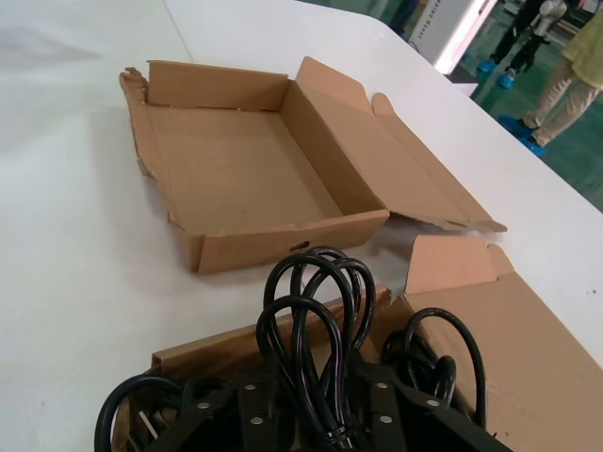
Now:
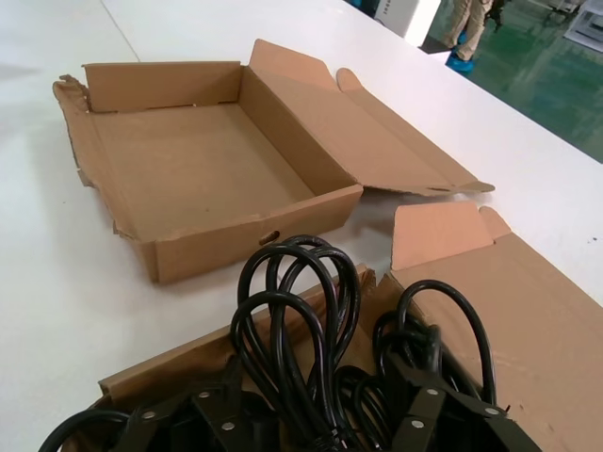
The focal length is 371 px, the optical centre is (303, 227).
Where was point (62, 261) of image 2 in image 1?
[113, 239]
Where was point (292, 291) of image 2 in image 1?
[314, 297]
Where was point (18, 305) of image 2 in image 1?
[74, 274]
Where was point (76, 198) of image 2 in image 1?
[128, 183]
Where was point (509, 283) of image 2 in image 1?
[510, 321]
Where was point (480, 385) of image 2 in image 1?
[472, 409]
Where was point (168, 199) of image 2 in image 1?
[209, 195]
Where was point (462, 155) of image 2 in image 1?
[479, 193]
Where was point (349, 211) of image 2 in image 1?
[372, 231]
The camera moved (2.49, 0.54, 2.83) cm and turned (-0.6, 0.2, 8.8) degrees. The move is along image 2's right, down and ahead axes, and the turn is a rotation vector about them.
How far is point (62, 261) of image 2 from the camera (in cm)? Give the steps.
Match in image 1: (113, 239)
Lens distortion: small
Without the rotation = (113, 239) rotated by (0.6, -0.2, -8.8) degrees = (115, 264)
Parallax in x = 115 - 62 = 53 px
Pixels from centre = 115 - 303 = -188 px
Depth = (focal length * move right - pixels from centre * move ahead) / parallax = (371 * 2.49 - (-188) * 2.83) / 53 = (923.79 - (-532.04)) / 53 = 1455.83 / 53 = 27.5 cm
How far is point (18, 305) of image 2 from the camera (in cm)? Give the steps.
Match in image 1: (74, 274)
Lens distortion: small
Without the rotation = (74, 274) rotated by (0.6, -0.2, -8.8) degrees = (82, 305)
Parallax in x = 82 - 18 = 64 px
Pixels from centre = 82 - 303 = -221 px
Depth = (focal length * move right - pixels from centre * move ahead) / parallax = (371 * 2.49 - (-221) * 2.83) / 64 = (923.79 - (-625.43)) / 64 = 1549.22 / 64 = 24.2 cm
